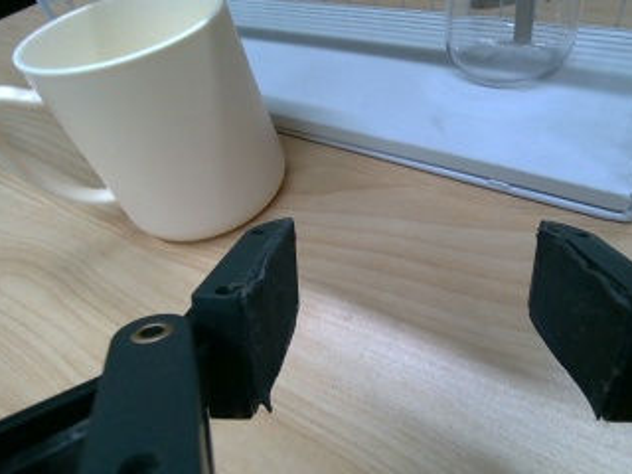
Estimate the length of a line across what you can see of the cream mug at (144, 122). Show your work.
Actual span ≈ 11.6 cm
Endpoints: (18, 172), (254, 80)
Apparent span = √((254 − 18)² + (172 − 80)²) = 253 px
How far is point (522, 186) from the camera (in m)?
0.196
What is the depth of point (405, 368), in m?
0.155
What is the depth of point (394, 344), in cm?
16.2
